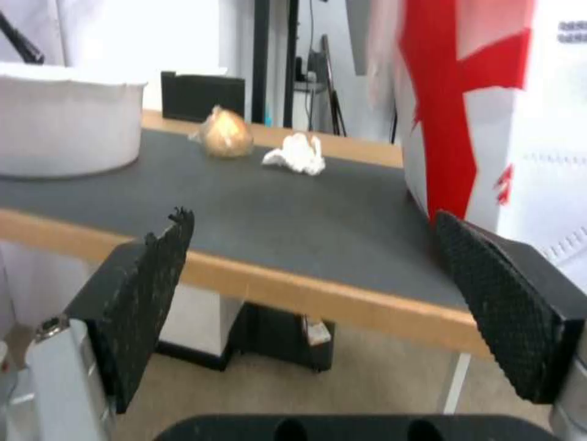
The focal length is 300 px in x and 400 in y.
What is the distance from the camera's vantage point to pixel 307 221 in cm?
34.2

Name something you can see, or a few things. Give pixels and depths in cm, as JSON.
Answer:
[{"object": "bag", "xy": [489, 110], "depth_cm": 21.2}, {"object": "ball", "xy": [225, 136], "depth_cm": 52.2}, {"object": "crumpled white tissue", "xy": [296, 152], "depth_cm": 50.9}]

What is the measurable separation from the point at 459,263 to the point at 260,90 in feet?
3.298

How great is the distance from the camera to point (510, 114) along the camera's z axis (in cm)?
20.1

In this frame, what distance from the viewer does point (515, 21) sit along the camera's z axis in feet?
0.636

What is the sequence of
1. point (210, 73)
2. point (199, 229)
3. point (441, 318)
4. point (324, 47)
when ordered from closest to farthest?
point (441, 318) < point (199, 229) < point (210, 73) < point (324, 47)

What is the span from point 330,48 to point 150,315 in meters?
3.051

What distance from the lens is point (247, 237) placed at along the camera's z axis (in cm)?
29.8

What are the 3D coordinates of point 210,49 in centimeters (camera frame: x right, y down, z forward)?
(-24.7, -37.6, 89.2)

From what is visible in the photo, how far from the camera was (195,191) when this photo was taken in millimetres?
390

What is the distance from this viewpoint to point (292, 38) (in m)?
1.444

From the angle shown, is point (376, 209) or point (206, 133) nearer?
point (376, 209)

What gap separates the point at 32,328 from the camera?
1302 millimetres

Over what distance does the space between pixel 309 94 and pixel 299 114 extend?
4.46 inches

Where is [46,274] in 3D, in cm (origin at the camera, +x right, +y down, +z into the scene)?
(-102.3, 17.7, 123.2)

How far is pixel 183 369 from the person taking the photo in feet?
4.044

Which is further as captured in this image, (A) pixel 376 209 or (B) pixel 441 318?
(A) pixel 376 209

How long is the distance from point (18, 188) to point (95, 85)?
128 mm
